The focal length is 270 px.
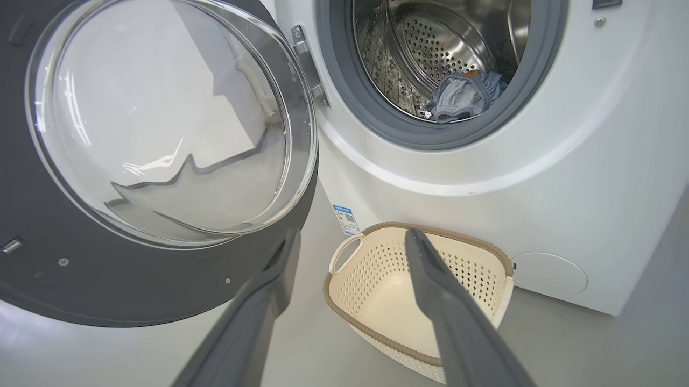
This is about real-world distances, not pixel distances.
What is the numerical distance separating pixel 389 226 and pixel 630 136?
1.220 feet

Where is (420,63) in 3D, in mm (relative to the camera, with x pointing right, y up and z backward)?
(187, 316, -641)

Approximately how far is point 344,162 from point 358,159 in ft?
0.116

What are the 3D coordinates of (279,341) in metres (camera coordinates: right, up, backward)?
(-0.132, -0.311, -0.542)

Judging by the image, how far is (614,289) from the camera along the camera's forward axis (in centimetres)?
35.2

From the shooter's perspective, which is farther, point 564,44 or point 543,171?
point 543,171

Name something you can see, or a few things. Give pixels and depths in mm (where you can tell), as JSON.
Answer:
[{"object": "door", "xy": [161, 290]}, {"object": "clothes", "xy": [463, 97], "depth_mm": 440}, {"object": "basket", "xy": [377, 269], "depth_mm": 569}]

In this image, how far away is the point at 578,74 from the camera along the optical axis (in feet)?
0.842

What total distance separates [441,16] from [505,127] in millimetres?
383

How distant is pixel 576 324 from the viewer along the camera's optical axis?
405mm

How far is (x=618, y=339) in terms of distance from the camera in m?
0.371

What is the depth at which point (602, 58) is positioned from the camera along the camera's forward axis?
238 millimetres

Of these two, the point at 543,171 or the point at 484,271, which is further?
the point at 484,271

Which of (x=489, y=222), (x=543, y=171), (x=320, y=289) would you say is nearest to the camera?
(x=543, y=171)

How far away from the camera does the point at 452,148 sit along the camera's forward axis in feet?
1.312

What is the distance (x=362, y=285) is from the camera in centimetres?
54.1

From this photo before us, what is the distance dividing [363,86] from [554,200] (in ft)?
1.094

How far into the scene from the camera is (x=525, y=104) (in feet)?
1.010
